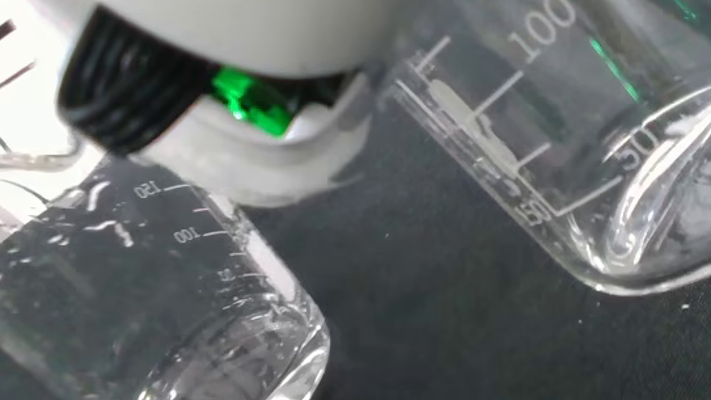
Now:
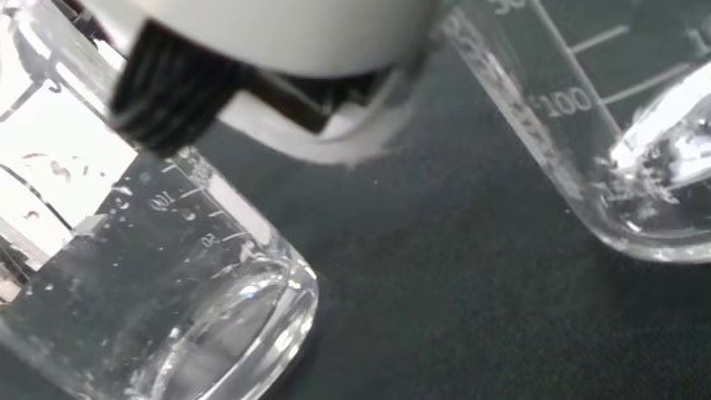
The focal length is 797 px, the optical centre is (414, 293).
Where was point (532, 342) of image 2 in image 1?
out of view
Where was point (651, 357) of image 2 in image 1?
out of view
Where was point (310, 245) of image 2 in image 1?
[319, 284]
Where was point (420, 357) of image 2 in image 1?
out of view
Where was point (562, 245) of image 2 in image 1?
[574, 351]
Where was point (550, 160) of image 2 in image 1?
moved
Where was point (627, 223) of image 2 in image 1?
moved
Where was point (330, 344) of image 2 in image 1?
out of view
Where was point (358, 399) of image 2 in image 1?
out of view
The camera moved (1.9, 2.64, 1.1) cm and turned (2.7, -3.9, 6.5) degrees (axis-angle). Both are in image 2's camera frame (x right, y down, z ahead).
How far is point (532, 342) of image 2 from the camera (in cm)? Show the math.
Same point in image 1: out of view, so can't triangulate
Depth by eye ≈ 14.8 cm
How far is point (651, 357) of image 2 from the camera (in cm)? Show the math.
Same point in image 1: out of view, so can't triangulate
Depth by eye ≈ 12.8 cm
